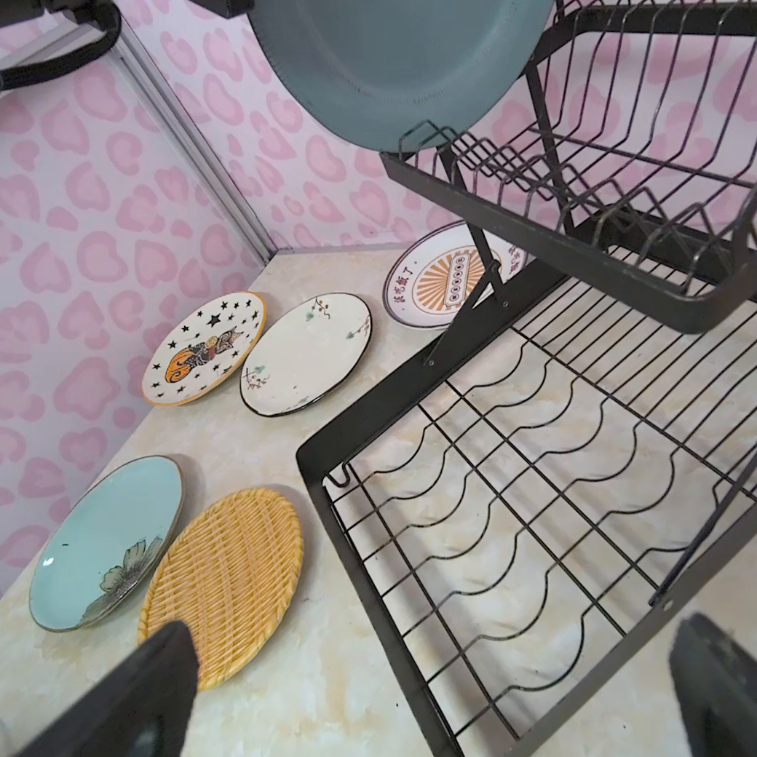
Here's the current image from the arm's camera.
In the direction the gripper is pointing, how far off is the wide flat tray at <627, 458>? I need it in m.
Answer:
0.252m
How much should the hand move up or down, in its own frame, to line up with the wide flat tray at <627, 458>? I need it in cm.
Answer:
down: 14.7cm
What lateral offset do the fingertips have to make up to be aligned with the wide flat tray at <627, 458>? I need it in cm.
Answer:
right: 16.1cm
